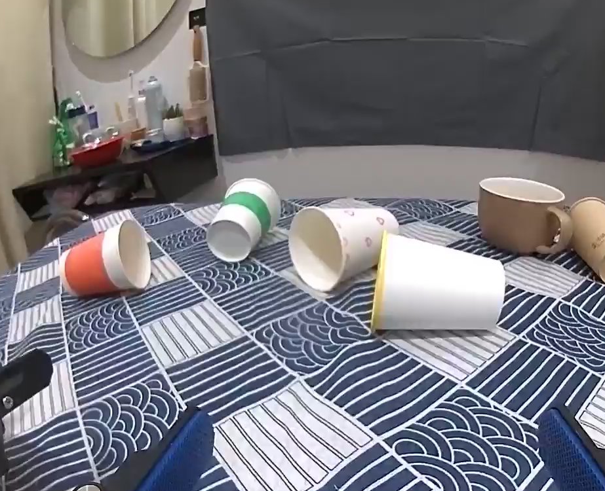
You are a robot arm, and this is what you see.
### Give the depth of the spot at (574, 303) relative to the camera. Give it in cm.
The camera is 29.2 cm from the spot at (574, 303).

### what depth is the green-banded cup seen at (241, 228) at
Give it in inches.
Somewhere near 16.7 in.

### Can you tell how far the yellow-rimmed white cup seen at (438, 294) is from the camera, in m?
0.257 m.

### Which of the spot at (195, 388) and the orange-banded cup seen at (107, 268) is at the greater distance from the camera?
Probably the orange-banded cup seen at (107, 268).

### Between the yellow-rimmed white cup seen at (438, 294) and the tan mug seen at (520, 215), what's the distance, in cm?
Around 18.4 cm.

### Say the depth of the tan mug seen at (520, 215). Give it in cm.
36.9 cm from the camera.

